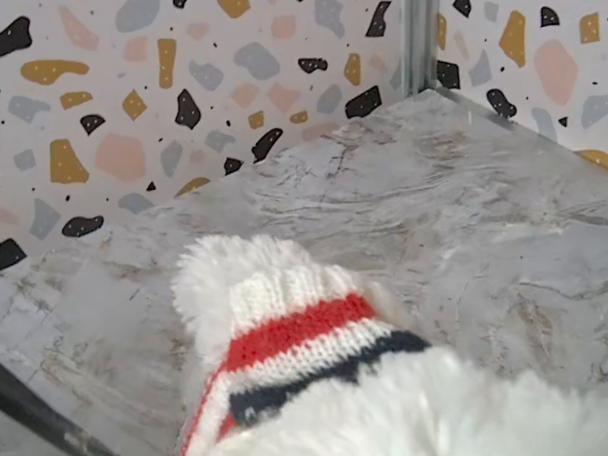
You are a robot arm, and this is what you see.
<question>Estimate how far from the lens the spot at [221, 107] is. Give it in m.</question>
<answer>Approximately 0.775 m</answer>
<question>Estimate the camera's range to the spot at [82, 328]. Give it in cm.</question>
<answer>Approximately 55.2 cm</answer>
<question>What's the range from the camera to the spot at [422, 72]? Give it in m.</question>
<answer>Approximately 0.880 m</answer>
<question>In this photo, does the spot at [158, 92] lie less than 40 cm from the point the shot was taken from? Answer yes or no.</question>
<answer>No</answer>
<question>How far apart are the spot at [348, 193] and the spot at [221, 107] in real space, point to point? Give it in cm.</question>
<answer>Approximately 20.0 cm</answer>
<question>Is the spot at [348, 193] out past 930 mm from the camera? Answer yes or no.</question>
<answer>No</answer>
